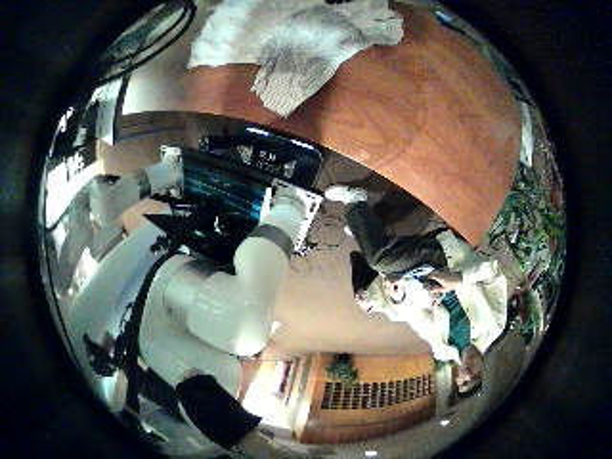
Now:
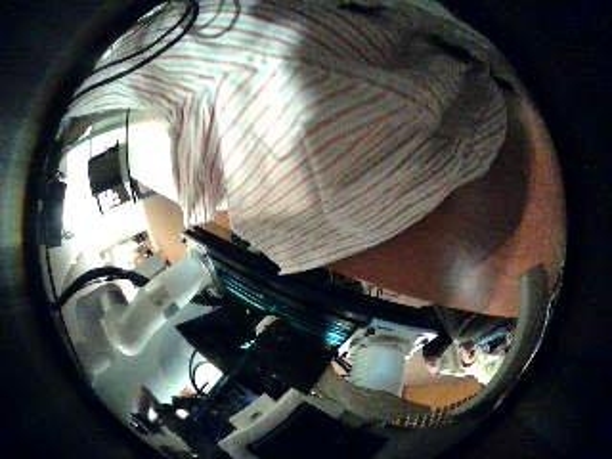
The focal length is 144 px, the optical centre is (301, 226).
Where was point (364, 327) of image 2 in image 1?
[271, 187]
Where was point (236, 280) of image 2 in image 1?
[197, 171]
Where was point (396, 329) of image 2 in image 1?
[291, 187]
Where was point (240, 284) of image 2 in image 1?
[199, 174]
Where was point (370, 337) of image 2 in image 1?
[276, 197]
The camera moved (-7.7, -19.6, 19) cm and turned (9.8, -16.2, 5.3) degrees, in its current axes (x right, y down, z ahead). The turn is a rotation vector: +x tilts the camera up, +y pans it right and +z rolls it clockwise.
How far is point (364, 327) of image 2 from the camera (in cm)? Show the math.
Same point in image 1: (271, 187)
Lens distortion: too large to triangulate
Estimated depth: about 18.9 cm
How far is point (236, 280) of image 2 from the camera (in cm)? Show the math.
Same point in image 1: (197, 171)
Lens distortion: too large to triangulate
Estimated depth: about 29.8 cm
